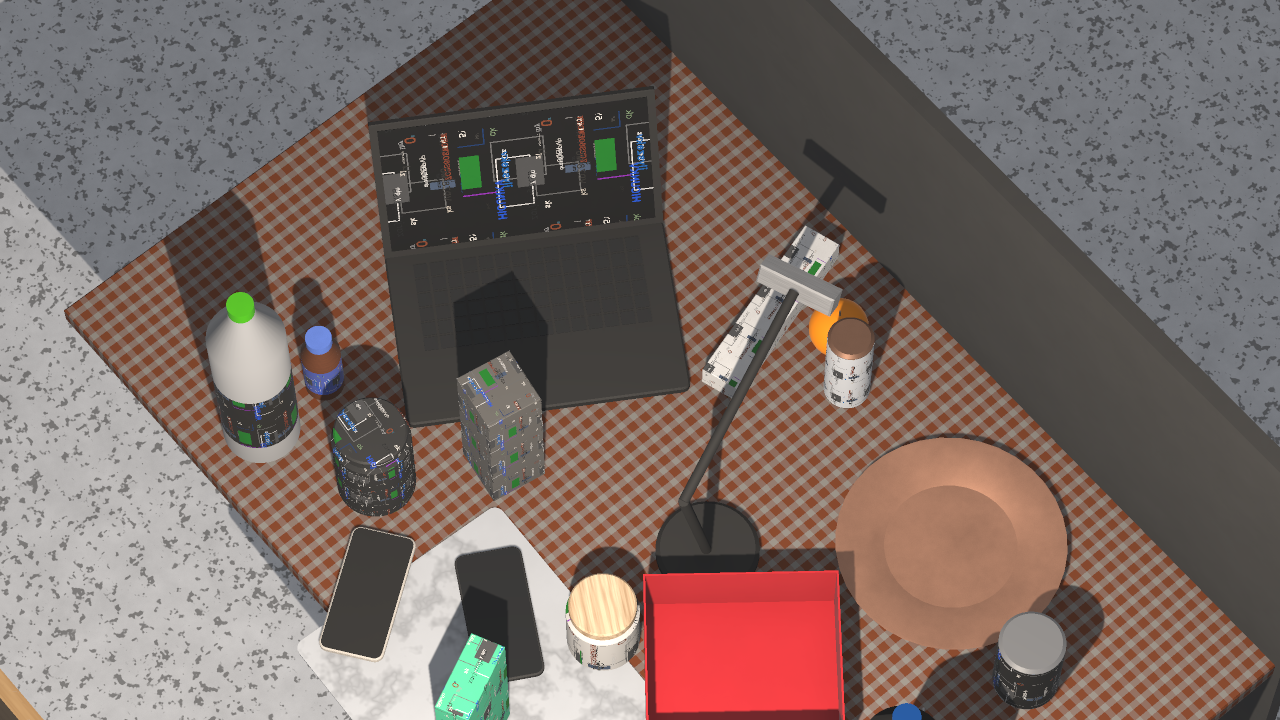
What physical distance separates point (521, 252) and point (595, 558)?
1.282ft

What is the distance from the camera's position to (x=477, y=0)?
635.4cm

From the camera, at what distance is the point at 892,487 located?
5169 mm

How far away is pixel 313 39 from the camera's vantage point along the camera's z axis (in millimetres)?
6327

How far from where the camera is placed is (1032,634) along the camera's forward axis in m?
4.981

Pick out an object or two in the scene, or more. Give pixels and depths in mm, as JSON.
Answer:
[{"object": "jar", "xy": [373, 457], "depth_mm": 5044}]

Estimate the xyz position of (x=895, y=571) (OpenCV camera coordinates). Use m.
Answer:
(0.286, 0.237, 5.130)

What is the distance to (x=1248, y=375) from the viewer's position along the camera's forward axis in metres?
6.096

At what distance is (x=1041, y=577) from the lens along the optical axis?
5.118 m

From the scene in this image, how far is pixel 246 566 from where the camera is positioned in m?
5.977

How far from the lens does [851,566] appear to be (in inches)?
201.69

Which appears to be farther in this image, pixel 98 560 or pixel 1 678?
pixel 98 560

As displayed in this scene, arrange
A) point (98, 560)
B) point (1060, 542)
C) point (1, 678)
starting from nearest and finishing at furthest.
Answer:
point (1, 678), point (1060, 542), point (98, 560)

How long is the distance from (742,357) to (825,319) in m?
0.104

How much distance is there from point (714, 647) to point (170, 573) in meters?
1.126

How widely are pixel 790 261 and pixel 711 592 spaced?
1.396ft

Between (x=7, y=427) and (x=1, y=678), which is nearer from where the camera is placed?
(x=1, y=678)

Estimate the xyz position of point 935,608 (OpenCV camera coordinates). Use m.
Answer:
(0.330, 0.277, 5.109)
